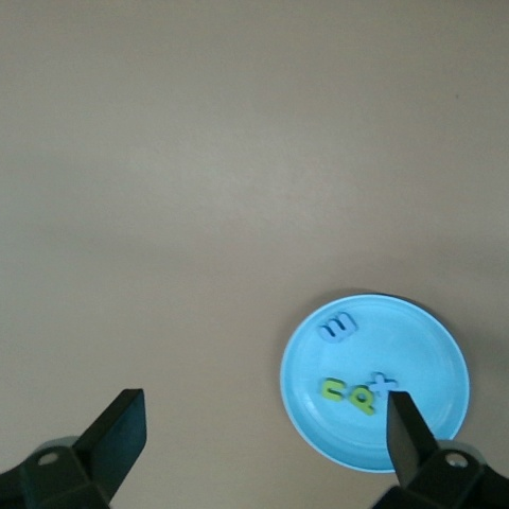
Question: What is the fingertip distance to the blue plate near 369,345 in m? No need to be exact. Answer in JSON.
Answer: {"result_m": 0.31}

Question: You're trying to reach the small green letter near 363,397. Move left or right? Answer in JSON.
Answer: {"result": "right"}

Question: How far ahead, along the approach direction, is the small green letter near 363,397 from the gripper fingers in m? No need to be exact. Answer in JSON.
Answer: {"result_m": 0.29}

